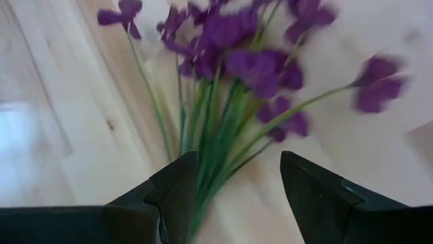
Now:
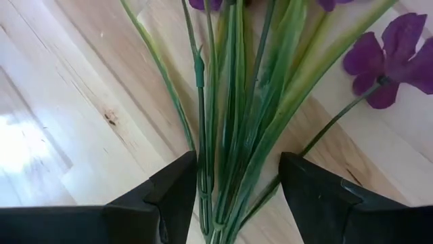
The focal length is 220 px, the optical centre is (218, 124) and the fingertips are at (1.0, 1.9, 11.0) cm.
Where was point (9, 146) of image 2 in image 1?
[25, 129]
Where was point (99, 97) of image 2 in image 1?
[108, 109]
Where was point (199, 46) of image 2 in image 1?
[184, 101]
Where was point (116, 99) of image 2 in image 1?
[119, 113]
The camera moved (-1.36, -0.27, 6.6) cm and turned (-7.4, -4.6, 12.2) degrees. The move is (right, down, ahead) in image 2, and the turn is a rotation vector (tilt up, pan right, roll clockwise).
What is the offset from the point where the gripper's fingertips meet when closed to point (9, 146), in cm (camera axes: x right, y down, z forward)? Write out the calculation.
Match in image 1: (25, 129)
Lens distortion: small
With the camera's turn undone = (25, 129) rotated by (7.4, 4.6, -12.2) degrees = (57, 138)
Parallax in x = 57 - 9 = 48 px
Pixels from centre = 57 - 218 = -161 px
Depth = (focal length × move right - pixels from centre × move ahead) / parallax = (220 × (-1.36) - (-161) × 6.6) / 48 = (-299.2 - (-1062.6)) / 48 = 763.4 / 48 = 15.9 cm
Right of the camera ≈ -15.3 cm
Down from the camera ≈ 1.7 cm
Offset = (right, down, depth) - fingertips = (-15.3, 1.7, 15.9) - (1.0, 1.9, 11.0) = (-16.3, -0.2, 4.9) cm
Would the fingertips close on that exact spot? no
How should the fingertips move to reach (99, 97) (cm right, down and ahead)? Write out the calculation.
Match in image 1: (108, 109)
Lens distortion: small
With the camera's turn undone = (108, 109) rotated by (7.4, 4.6, -12.2) degrees = (125, 103)
Parallax in x = 125 - 99 = 26 px
Pixels from centre = 125 - 218 = -93 px
Depth = (focal length × move right - pixels from centre × move ahead) / parallax = (220 × (-1.36) - (-93) × 6.6) / 26 = (-299.2 - (-613.8)) / 26 = 314.6 / 26 = 12.1 cm
Right of the camera = (x - centre x) × depth / focal length = (99 - 218) × 12.1 / 220 = -6.5 cm
Down from the camera = (y - centre y) × depth / focal length = (97 - 124) × 12.1 / 220 = -1.5 cm
Offset = (right, down, depth) - fingertips = (-6.5, -1.5, 12.1) - (1.0, 1.9, 11.0) = (-7.5, -3.4, 1.1) cm
Would the fingertips close on that exact spot? no
